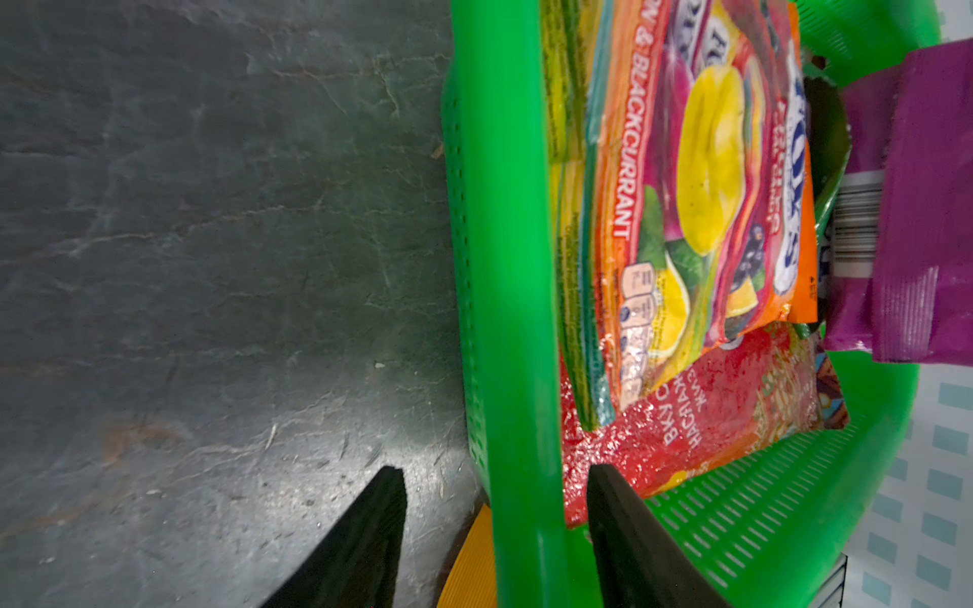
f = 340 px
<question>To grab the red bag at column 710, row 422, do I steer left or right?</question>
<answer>Right, that's it.</answer>
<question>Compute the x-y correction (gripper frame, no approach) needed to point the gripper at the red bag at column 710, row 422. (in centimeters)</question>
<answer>You'd move 10.2 cm right and 3.2 cm down.</answer>
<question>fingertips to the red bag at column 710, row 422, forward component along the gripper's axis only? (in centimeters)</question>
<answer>About 5.3 cm along the axis.</answer>
